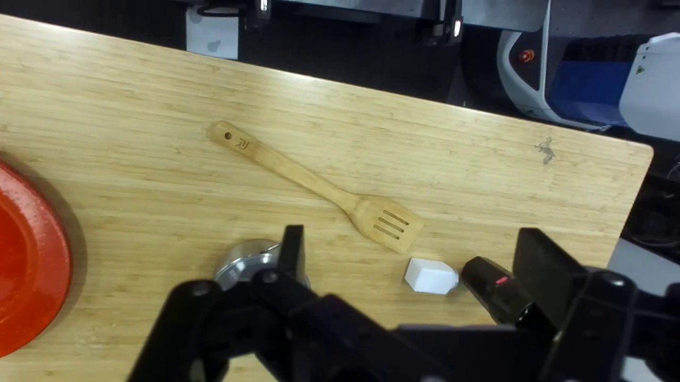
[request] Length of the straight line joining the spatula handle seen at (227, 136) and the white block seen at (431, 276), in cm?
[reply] 32.2 cm
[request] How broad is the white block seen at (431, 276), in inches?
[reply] 1.8 in
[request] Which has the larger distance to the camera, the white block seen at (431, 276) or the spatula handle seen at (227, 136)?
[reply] the white block
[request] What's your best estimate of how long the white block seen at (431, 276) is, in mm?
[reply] 74 mm
